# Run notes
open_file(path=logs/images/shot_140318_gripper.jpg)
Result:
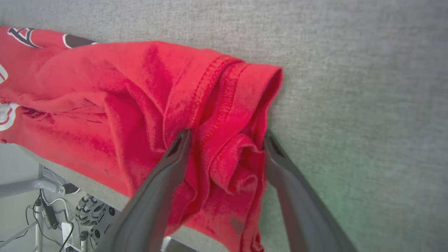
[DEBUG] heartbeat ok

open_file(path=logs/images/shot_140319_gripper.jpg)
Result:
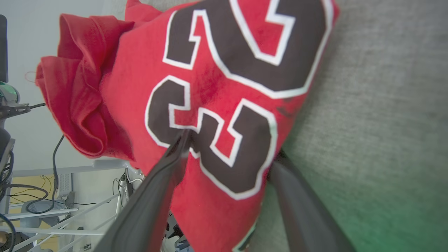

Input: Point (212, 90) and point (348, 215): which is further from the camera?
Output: Probably point (212, 90).
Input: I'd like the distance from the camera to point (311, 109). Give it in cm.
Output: Roughly 6.8 centimeters from the viewpoint.
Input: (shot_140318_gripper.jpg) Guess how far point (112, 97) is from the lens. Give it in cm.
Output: 12.5 centimeters, roughly.
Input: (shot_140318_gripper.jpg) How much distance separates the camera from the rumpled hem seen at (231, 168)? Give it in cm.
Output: It's roughly 9.2 centimeters from the lens.
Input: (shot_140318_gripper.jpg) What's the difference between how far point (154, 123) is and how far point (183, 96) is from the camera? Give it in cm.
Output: Around 2.5 centimeters deeper.
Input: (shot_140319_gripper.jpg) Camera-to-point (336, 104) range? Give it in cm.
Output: Estimated at 6.4 centimeters.
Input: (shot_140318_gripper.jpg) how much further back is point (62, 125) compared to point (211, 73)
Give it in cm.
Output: My estimate is 8.3 centimeters.
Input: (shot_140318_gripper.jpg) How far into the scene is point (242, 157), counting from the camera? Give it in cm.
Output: About 10.1 centimeters from the camera.
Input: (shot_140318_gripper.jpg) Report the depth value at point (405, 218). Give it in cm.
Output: I'd estimate 7.5 centimeters.
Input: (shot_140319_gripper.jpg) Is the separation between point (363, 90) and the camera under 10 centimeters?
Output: yes
